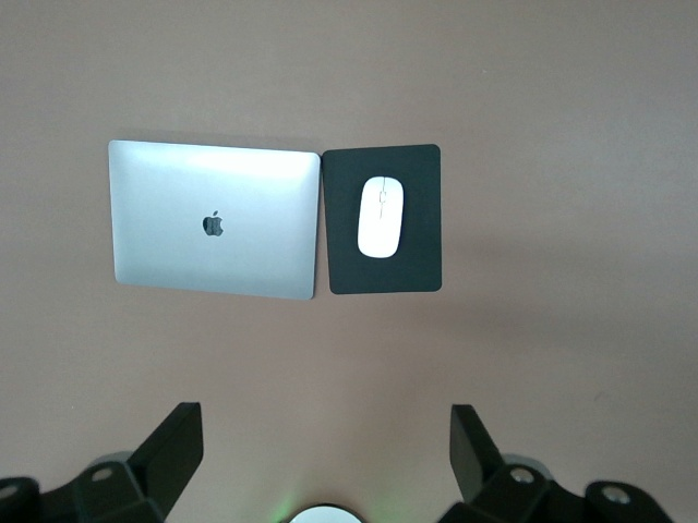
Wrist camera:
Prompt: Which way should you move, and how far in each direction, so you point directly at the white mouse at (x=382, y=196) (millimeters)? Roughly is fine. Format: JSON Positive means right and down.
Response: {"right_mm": 50, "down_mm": -121}

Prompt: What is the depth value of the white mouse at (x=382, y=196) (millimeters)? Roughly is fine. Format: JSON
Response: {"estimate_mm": 580}

